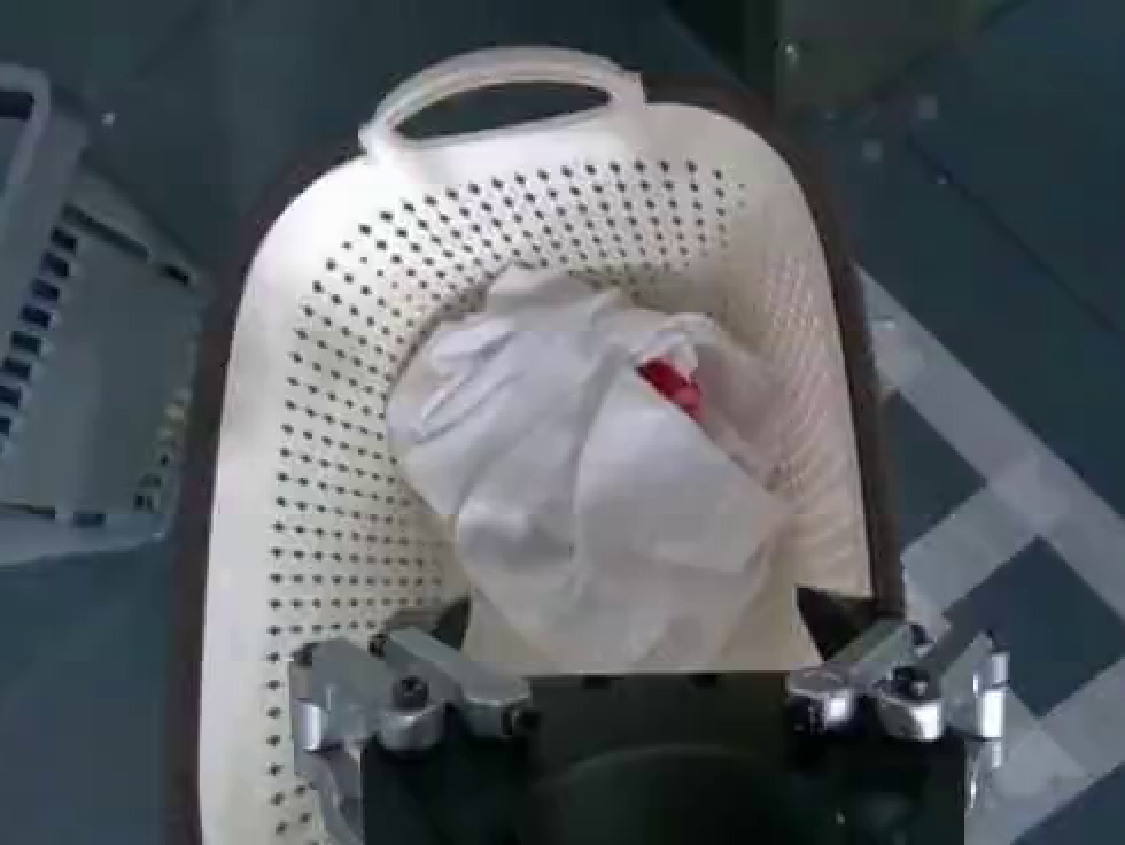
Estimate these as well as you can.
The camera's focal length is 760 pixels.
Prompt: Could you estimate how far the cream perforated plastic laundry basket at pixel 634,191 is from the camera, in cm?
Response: I'd say 39.3 cm.

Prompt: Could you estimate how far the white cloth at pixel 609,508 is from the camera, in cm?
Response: I'd say 42.4 cm.

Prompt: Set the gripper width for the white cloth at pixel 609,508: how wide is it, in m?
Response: Around 0.242 m across.

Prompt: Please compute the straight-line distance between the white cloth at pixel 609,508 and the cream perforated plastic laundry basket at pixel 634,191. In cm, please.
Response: Approximately 17.1 cm.

